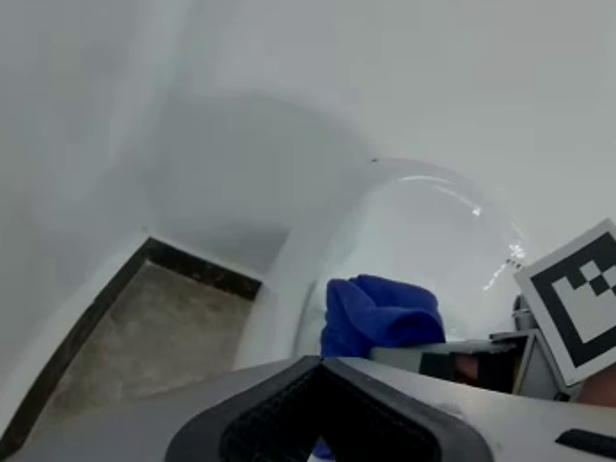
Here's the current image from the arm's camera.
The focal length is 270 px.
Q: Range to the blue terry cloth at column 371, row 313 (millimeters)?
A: The camera is 184 millimeters from the blue terry cloth at column 371, row 313.
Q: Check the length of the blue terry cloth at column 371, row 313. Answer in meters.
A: Around 0.087 meters, longest side.
